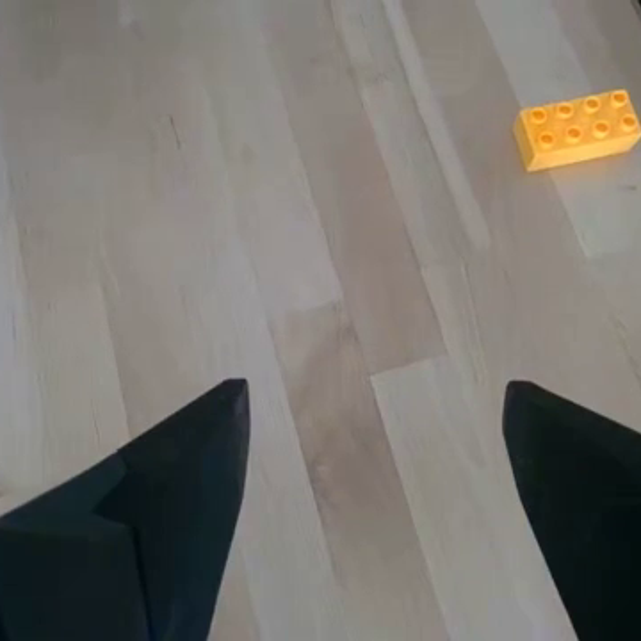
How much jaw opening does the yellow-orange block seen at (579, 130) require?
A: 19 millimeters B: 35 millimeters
B
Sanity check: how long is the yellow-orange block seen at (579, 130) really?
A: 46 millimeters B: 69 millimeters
B
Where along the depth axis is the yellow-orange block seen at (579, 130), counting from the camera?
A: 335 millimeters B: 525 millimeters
A
